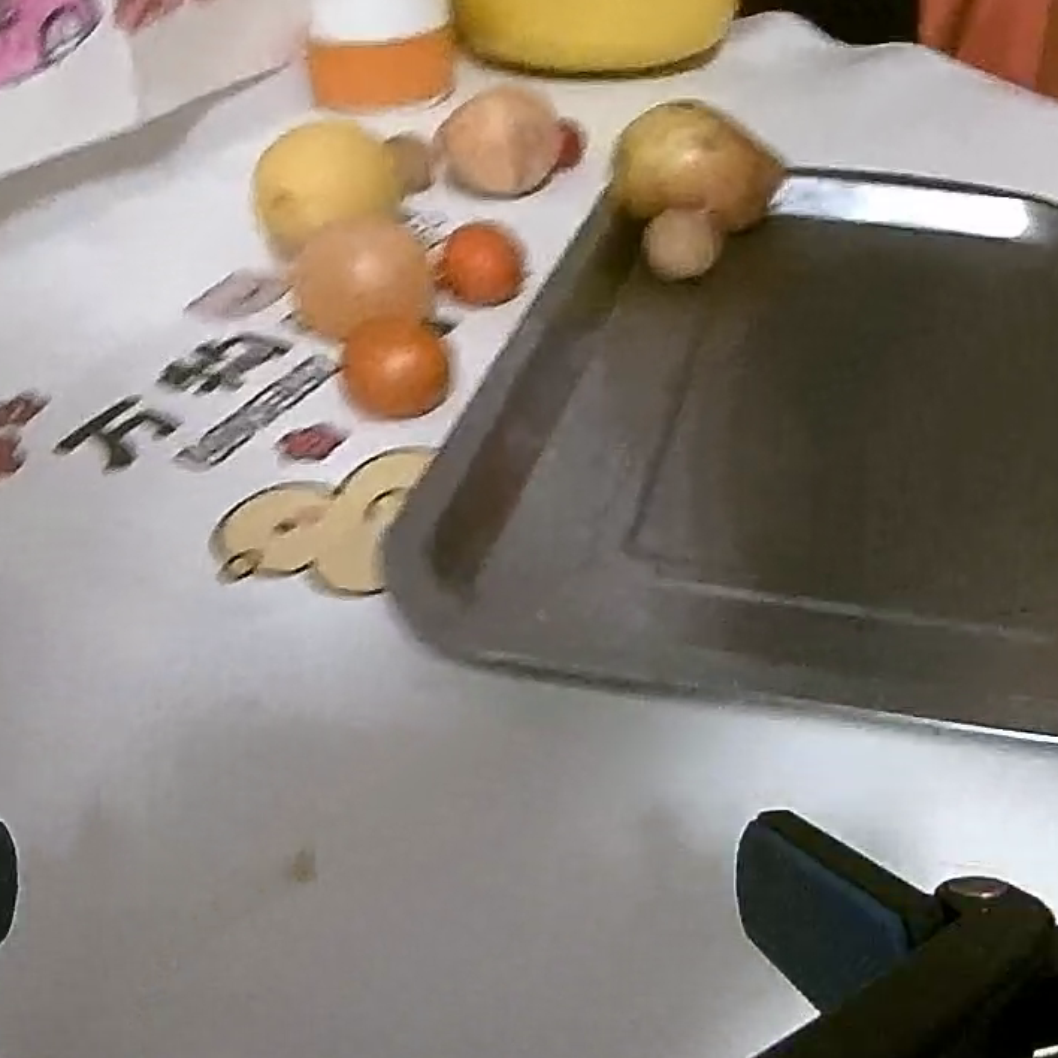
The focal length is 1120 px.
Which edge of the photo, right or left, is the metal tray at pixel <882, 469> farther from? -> left
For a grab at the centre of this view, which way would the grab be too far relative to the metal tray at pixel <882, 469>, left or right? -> left
